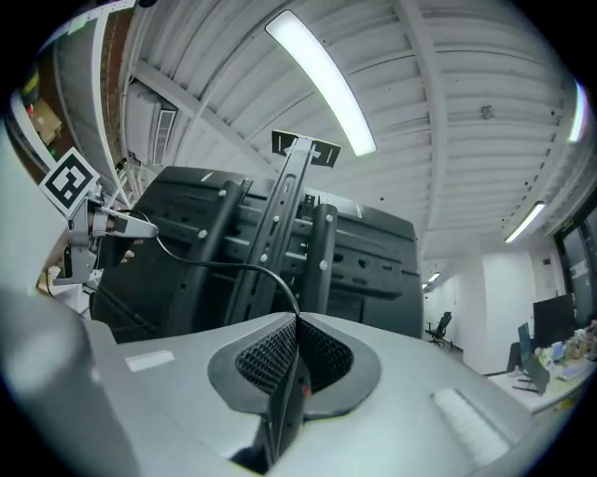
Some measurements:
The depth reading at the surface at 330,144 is 43.1 centimeters.
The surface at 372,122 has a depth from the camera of 102.6 centimeters.
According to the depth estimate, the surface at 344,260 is 28.4 centimeters from the camera.
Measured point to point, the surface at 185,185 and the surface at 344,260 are 56.3 centimeters apart.
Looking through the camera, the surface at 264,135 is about 138.1 centimeters away.
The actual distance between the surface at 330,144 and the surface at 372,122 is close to 115.6 centimeters.
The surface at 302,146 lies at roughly 39.5 centimeters from the camera.
